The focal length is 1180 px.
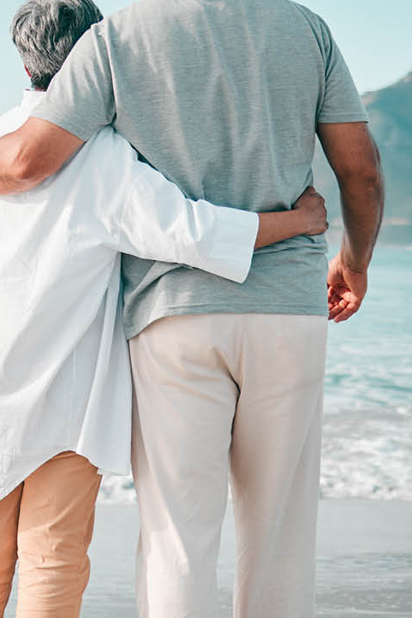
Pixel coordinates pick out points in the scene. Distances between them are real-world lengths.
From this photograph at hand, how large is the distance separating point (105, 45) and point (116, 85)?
8cm

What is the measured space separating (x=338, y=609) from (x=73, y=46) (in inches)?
85.0

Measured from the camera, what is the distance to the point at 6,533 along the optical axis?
232 centimetres

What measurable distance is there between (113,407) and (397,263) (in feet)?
157

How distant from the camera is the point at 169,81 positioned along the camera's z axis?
2.23m

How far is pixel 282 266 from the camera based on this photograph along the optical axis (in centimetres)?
230

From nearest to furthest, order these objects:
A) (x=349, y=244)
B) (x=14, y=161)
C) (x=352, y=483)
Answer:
(x=14, y=161) < (x=349, y=244) < (x=352, y=483)

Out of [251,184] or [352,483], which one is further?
[352,483]

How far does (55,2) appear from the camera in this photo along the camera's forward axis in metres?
2.34

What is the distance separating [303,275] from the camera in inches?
91.3

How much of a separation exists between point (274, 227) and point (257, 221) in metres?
0.05

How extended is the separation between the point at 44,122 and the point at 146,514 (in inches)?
30.8

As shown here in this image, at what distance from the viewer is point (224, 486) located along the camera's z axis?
231cm

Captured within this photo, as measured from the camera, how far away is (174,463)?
227 centimetres

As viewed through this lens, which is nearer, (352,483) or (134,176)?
(134,176)

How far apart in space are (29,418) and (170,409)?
0.27m

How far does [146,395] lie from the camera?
2.28 metres

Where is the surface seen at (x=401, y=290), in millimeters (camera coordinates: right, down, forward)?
(4760, -454, 29221)

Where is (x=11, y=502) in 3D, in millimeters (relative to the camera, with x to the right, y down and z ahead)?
(-381, 378, 2309)

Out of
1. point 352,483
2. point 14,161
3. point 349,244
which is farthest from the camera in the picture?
point 352,483

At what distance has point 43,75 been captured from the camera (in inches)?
92.8

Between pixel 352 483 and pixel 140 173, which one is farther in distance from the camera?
pixel 352 483

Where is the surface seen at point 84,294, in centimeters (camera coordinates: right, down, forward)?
(-23, -3, 226)
